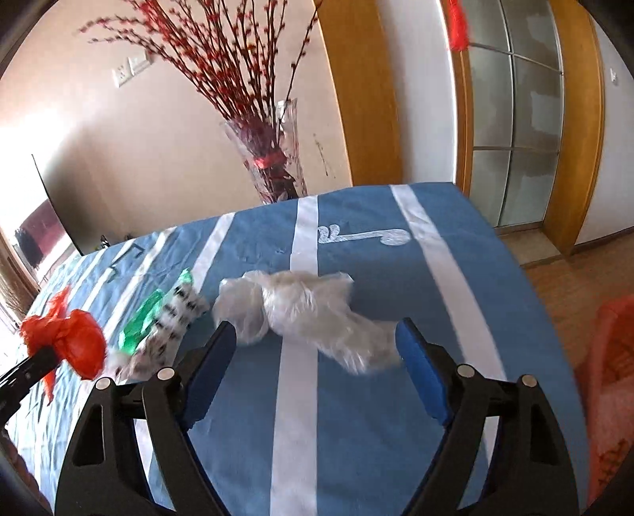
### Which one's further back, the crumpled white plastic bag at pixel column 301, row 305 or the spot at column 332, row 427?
The crumpled white plastic bag at pixel column 301, row 305.

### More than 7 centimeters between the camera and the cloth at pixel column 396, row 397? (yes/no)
Yes.

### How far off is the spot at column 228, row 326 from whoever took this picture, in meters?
0.108 meters.

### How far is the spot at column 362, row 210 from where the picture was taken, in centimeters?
29.7 centimeters.

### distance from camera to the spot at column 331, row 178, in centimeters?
73.0 centimeters.

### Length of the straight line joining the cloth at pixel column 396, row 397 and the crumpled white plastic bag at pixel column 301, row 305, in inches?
3.5 inches.

